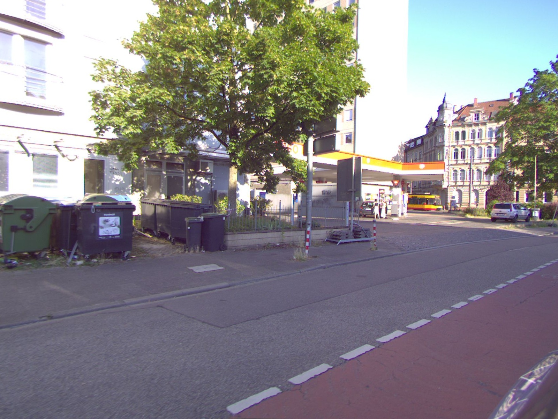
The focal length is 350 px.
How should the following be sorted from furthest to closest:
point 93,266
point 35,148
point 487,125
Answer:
1. point 487,125
2. point 35,148
3. point 93,266

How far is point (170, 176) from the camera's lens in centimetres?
1569

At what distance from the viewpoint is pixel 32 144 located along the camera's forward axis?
11.8 metres

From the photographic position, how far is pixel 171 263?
8081 mm

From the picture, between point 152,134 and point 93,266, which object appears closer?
point 93,266

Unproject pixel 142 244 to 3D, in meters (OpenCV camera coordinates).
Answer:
(-4.17, 1.02, 10.32)

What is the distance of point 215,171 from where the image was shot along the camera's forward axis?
17.5m

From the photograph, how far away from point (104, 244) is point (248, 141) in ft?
24.2

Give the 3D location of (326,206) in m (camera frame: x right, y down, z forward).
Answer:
(1.73, -0.12, 12.93)

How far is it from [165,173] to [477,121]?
72720mm

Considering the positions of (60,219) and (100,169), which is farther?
(100,169)

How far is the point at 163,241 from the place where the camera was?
1100 centimetres

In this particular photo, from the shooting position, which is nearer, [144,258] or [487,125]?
[144,258]

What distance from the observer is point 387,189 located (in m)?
48.5

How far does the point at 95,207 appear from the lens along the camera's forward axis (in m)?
7.44

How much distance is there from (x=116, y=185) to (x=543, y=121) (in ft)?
125

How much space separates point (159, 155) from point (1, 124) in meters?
5.82

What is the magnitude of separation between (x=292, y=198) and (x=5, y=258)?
11.7m

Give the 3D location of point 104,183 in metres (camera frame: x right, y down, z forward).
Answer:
(-7.10, -1.03, 13.59)

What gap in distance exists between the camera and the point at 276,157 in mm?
12484

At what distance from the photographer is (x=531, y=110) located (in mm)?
36897

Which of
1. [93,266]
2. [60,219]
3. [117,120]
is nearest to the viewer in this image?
[93,266]

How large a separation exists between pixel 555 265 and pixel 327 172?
70.0ft
